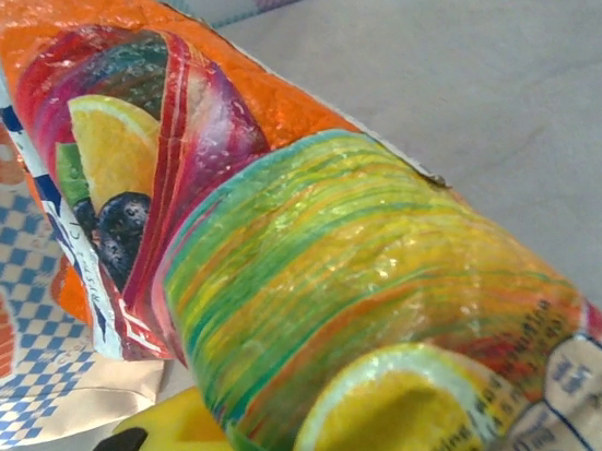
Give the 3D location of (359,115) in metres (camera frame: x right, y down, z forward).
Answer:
(0.065, -0.121, 0.470)

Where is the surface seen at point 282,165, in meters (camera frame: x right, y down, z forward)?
(-0.002, -0.008, 0.057)

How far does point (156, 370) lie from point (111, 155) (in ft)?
1.438

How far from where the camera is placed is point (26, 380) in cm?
33.6

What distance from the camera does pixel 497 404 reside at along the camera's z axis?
0.155 feet

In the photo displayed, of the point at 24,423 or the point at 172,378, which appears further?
the point at 172,378

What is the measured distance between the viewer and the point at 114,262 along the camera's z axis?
6.5cm

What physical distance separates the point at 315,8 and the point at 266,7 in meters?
0.084

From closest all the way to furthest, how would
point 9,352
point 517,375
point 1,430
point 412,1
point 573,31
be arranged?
point 517,375, point 9,352, point 1,430, point 573,31, point 412,1

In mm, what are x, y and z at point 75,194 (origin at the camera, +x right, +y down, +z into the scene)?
(-34, -5, 65)

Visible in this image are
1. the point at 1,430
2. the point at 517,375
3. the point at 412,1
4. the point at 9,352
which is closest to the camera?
the point at 517,375

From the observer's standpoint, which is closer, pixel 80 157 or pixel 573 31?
pixel 80 157

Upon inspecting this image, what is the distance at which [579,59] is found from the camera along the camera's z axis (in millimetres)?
400

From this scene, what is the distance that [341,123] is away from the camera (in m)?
0.063

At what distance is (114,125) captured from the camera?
60 millimetres

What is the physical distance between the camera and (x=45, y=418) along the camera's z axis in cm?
38.3

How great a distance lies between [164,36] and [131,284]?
0.126ft

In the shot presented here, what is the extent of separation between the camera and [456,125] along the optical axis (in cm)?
42.6

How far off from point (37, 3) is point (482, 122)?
41.8 centimetres

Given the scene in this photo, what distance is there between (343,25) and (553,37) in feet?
0.746

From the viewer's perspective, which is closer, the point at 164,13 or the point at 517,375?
the point at 517,375

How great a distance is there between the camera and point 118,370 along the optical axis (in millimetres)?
413
